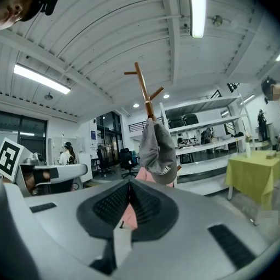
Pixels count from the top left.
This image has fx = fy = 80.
(1) Which one's further back, the rack at x=143, y=90 or the surface at x=193, y=116?
Solution: The surface at x=193, y=116
(2) what is distance of the surface at x=181, y=107 to the camera
(in feet)
Solution: 5 feet
(3) The surface at x=169, y=123 is how far from the camera (feet)?
Solution: 5 feet
(4) Report the depth value at the surface at x=105, y=118. (in feet)
Solution: 15 feet
(5) Give me the range from the camera to the surface at x=204, y=177. (in feet)
Solution: 5 feet
